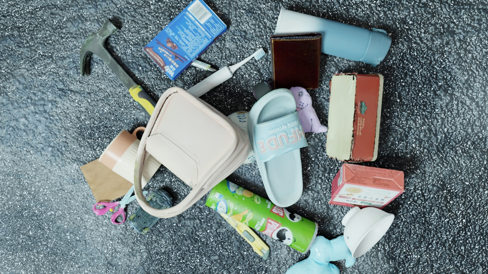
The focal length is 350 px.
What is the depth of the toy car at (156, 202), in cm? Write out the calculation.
Opposite edges: (168, 193), (134, 228)
Physical size parallel to the image plane ≈ 11.0 cm
Apparent size = √((168 − 134)² + (228 − 193)²) = 49 px
Depth = focal length × physical size / apparent size = 350 × 11.0 / 49 = 78.6 cm
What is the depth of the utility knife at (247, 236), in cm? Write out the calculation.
Opposite edges: (222, 213), (266, 259)
Physical size parallel to the image plane ≈ 14.3 cm
Apparent size = √((266 − 222)² + (259 − 213)²) = 64 px
Depth = focal length × physical size / apparent size = 350 × 14.3 / 64 = 78.2 cm
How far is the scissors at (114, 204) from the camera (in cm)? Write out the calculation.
Opposite edges: (92, 209), (134, 189)
Physical size parallel to the image plane ≈ 10.3 cm
Apparent size = √((134 − 92)² + (209 − 189)²) = 47 px
Depth = focal length × physical size / apparent size = 350 × 10.3 / 47 = 76.7 cm
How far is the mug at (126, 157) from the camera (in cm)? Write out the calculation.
Opposite edges: (114, 138), (157, 169)
Physical size parallel to the image plane ≈ 11.4 cm
Apparent size = √((157 − 114)² + (169 − 138)²) = 53 px
Depth = focal length × physical size / apparent size = 350 × 11.4 / 53 = 75.3 cm
